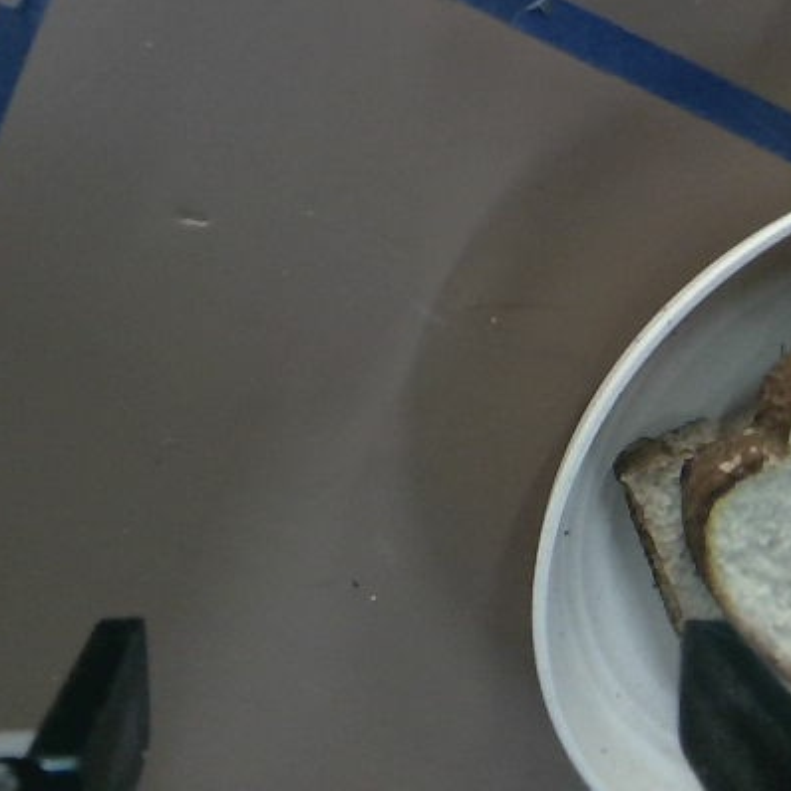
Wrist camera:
L/R offset from the fingertips to the plate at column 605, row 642: Right 57 millimeters.
jaw tips to the plate forward along the gripper's pointing direction: 76 millimeters.
